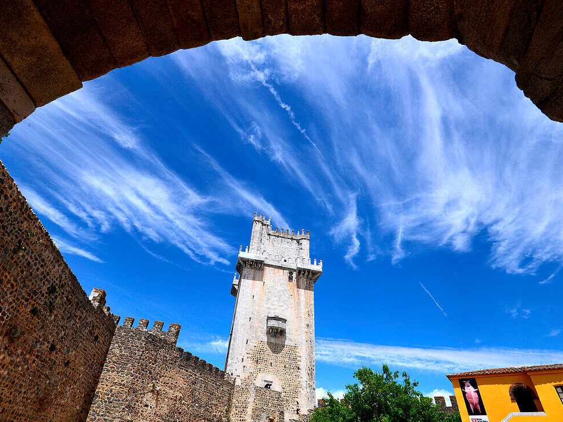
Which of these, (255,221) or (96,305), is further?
(255,221)

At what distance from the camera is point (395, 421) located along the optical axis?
16.3 metres

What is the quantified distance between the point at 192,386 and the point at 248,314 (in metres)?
11.9

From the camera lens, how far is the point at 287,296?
28661mm

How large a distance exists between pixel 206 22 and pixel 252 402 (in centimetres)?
2131

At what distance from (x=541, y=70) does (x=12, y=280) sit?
8925 mm

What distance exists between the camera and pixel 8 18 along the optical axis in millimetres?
2021

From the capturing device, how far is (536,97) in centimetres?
211

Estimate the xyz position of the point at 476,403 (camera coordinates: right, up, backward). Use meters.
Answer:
(11.71, -11.64, -18.57)

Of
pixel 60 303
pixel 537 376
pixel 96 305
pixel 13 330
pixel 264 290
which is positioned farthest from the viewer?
pixel 264 290

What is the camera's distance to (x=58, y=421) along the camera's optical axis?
8.57m

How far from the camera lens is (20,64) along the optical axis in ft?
7.11

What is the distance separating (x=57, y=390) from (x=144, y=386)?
4.52m

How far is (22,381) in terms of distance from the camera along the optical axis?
267 inches

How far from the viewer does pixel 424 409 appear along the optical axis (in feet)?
56.0

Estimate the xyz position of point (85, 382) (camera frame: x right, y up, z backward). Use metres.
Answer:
(-6.86, -5.99, -10.04)

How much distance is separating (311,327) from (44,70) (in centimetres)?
2835

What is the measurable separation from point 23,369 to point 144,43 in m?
8.38

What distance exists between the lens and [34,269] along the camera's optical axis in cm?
683

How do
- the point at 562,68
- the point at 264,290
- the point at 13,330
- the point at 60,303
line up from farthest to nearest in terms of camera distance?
the point at 264,290 → the point at 60,303 → the point at 13,330 → the point at 562,68

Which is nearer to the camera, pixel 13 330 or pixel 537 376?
pixel 13 330

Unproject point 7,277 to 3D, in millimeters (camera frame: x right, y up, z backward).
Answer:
(-5821, -1409, -6019)

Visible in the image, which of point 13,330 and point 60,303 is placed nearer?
point 13,330
